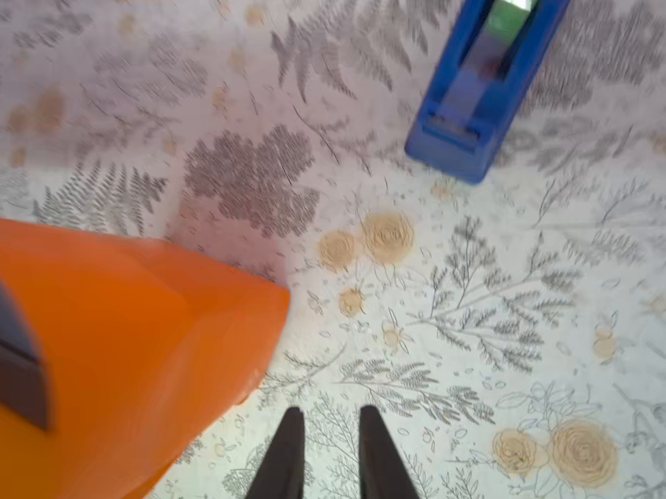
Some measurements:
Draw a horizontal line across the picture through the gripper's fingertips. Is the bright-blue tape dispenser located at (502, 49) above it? yes
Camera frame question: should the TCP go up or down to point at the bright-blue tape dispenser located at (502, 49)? up
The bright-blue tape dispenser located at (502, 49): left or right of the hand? right
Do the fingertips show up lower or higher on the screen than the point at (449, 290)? lower
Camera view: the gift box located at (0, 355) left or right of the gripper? left
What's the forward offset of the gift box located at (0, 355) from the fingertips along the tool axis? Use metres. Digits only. 0.078
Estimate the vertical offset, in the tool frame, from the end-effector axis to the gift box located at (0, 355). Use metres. 0.054 down
